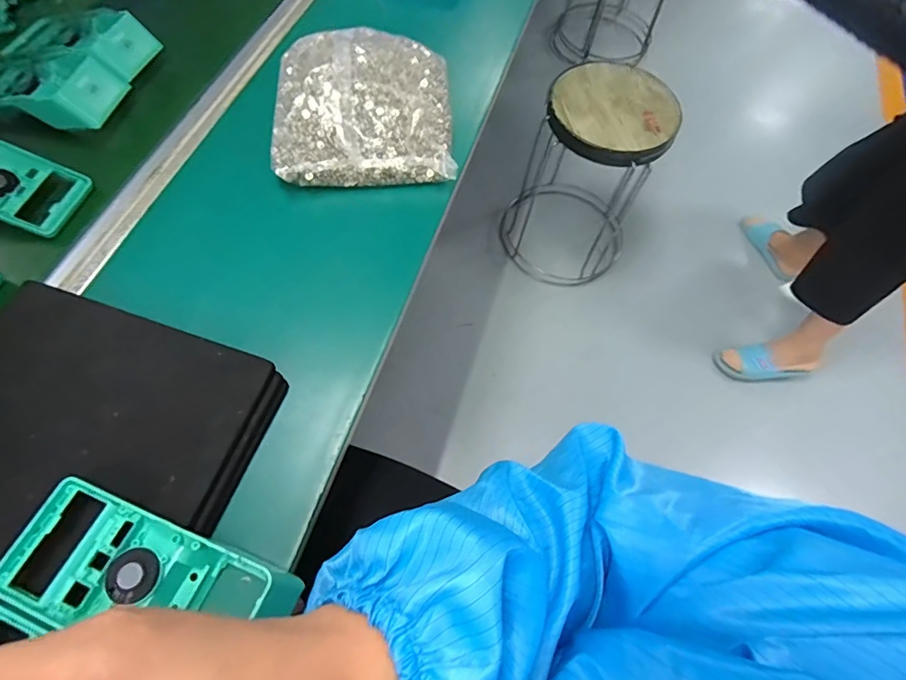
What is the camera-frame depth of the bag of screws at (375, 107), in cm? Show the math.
Edges: (274, 107), (450, 107)
True size across the line of sight ~ 20.5 cm
Size in the image = 450 - 274 = 176 px
Focal length ~ 480 px
Depth = focal length * true size / size in the image = 480 * 20.5 / 176 = 55.9 cm
